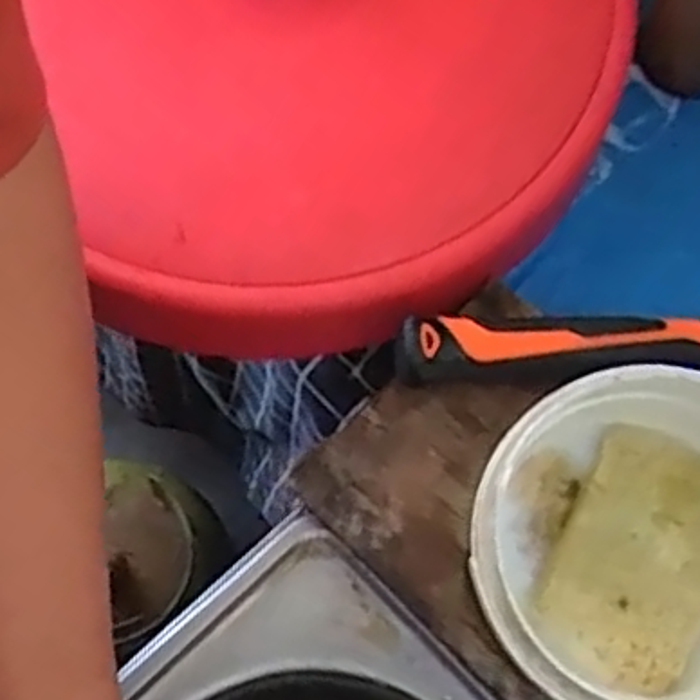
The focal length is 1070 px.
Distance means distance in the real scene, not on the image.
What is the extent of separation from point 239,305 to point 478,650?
0.20 meters

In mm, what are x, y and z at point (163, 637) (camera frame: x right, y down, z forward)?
(-95, 146, 529)

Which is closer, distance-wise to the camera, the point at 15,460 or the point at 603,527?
the point at 15,460

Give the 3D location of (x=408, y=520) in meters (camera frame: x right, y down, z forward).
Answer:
(0.028, 0.083, 0.514)

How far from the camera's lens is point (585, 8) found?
555 millimetres

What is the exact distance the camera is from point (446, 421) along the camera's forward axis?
1.721 ft

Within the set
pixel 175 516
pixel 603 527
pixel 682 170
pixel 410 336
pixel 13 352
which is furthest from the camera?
pixel 175 516

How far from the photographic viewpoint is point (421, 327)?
50.2 centimetres

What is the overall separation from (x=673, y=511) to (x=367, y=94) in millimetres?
259

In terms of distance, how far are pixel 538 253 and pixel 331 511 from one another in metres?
0.18

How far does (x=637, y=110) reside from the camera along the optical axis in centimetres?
61.2

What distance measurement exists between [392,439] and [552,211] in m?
0.16

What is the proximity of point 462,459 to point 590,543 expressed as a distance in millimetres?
100

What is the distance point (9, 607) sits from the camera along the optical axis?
13.76 inches

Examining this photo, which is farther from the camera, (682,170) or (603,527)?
(682,170)

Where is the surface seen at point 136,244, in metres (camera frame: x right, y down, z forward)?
(-0.105, -0.051, 0.522)

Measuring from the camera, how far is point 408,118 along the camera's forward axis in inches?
21.90

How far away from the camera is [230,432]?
1.11 m

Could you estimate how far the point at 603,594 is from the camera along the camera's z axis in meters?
0.43

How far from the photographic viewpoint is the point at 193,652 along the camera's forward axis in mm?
524

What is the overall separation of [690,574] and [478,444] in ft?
0.40

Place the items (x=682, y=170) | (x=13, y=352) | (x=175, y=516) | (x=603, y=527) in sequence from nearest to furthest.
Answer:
(x=13, y=352)
(x=603, y=527)
(x=682, y=170)
(x=175, y=516)
